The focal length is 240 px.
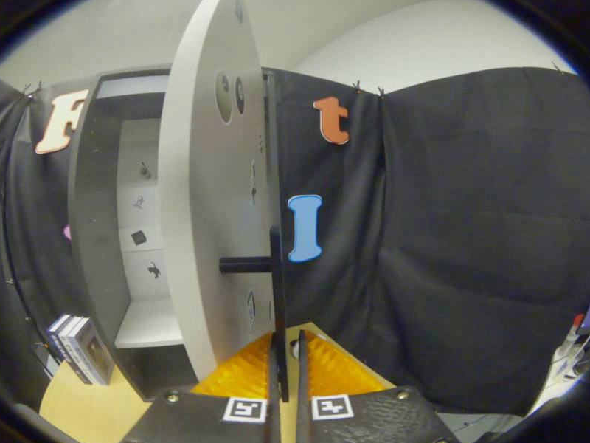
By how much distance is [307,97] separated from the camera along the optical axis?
1.00 meters

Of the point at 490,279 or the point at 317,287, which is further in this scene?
the point at 317,287

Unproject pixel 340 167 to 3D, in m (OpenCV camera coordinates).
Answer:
(0.209, -0.286, 1.085)

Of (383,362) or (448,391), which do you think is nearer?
(448,391)

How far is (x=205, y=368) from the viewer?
93 millimetres

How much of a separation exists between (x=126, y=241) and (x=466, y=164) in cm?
121.3

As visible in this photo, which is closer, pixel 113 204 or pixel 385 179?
pixel 113 204

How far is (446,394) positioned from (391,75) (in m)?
1.96

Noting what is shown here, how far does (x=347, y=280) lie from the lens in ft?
3.71

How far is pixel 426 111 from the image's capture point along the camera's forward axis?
90.8 cm

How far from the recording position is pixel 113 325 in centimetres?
33.0

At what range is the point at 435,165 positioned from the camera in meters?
0.90

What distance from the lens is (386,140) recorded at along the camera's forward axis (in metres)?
1.15

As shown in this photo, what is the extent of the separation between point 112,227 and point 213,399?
0.61 meters

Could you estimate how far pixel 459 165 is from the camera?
796 mm

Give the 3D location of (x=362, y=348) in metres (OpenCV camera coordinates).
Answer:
(0.409, 0.852, 1.213)

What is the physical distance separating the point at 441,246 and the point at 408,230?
0.629 feet

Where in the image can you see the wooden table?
(89, 415)
